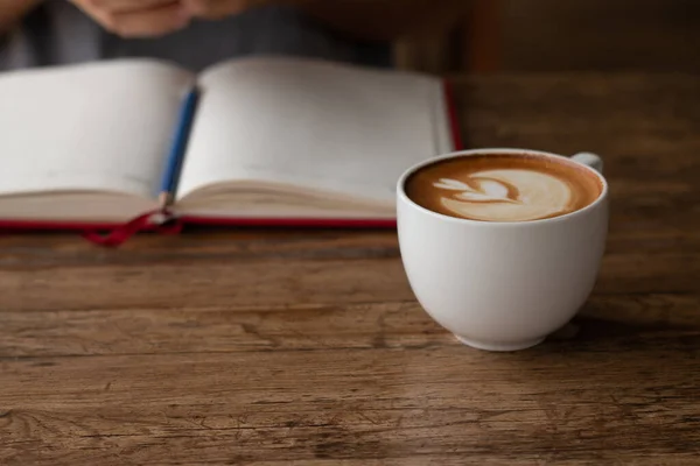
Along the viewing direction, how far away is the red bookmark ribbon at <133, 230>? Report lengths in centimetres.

It's roughly 74.9 cm from the lens.

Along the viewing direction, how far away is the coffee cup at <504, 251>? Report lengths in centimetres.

It's roughly 56.3 cm from the lens.

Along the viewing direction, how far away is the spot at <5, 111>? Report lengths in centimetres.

It's roughly 83.6 cm from the lens.

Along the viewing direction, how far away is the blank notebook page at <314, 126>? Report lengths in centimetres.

It's roughly 80.8 cm from the lens.

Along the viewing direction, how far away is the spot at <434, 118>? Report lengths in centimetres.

It's roughly 85.8 cm from the lens.

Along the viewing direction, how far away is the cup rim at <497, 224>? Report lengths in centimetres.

It's roughly 55.8 cm from the lens.

